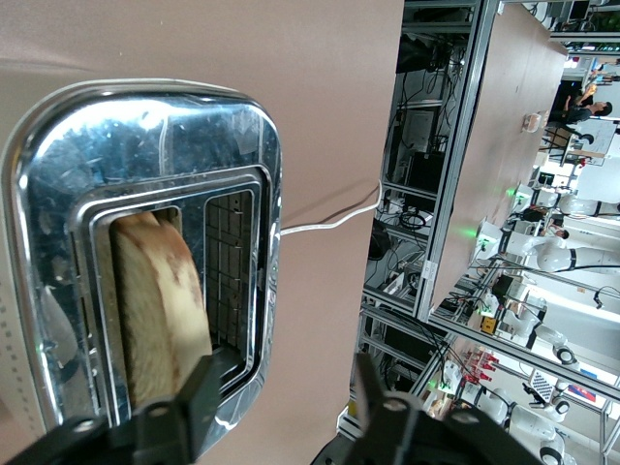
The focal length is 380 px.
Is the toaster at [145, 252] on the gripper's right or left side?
Left!
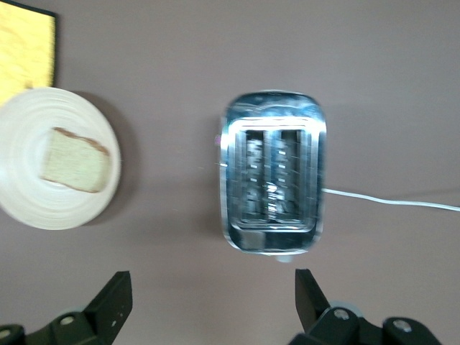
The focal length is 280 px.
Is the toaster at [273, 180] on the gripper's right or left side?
Right!
